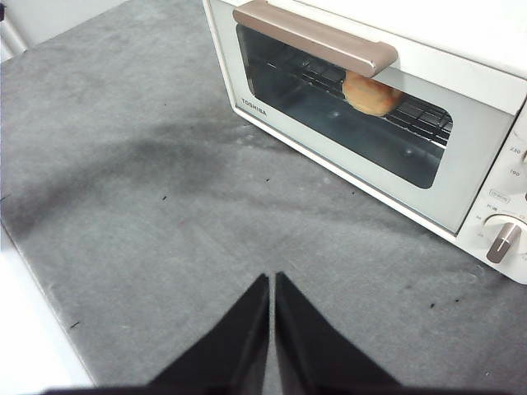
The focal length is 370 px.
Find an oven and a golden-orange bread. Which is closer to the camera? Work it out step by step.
Oven: at (454, 170), depth ≈ 27.7 cm
Golden-orange bread: at (368, 95), depth ≈ 32.5 cm
Compare the depths: 27.7 < 32.5
Answer: oven
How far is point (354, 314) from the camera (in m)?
0.331
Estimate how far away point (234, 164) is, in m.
0.459
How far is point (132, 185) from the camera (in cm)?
45.9
